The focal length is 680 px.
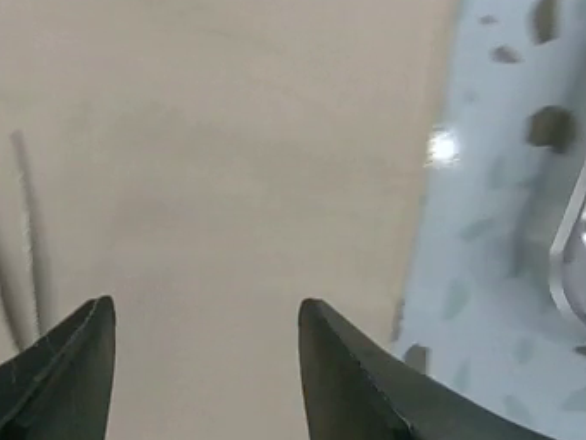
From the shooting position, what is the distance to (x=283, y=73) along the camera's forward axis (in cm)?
27.0

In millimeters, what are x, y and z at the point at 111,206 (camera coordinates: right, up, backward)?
(-73, 6, -266)

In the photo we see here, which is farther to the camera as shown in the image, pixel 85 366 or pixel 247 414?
pixel 247 414

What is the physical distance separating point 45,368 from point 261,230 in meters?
0.180

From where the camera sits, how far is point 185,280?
0.892 feet

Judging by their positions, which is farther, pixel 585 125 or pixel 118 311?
pixel 585 125

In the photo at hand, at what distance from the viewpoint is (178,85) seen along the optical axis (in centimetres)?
26.5

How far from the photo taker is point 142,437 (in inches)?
10.82

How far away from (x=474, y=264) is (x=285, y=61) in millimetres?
114

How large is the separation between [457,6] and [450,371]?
149 millimetres

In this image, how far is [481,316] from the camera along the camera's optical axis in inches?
11.49

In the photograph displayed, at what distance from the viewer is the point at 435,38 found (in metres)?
0.277

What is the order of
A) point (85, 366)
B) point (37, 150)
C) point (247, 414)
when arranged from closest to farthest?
point (85, 366), point (37, 150), point (247, 414)

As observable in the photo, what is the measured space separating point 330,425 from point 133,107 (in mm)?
183

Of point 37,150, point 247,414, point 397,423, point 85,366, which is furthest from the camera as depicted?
point 247,414

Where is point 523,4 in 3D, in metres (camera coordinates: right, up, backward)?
(0.091, 0.086, -0.285)

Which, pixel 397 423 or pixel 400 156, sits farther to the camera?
pixel 400 156

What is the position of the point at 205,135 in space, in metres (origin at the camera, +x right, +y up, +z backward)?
(-0.035, 0.033, -0.268)

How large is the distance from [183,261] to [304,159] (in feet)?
0.207

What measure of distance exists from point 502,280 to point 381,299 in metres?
0.052

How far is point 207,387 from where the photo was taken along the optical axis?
0.909 feet

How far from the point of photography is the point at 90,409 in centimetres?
11.5

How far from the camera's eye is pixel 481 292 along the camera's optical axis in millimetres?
291
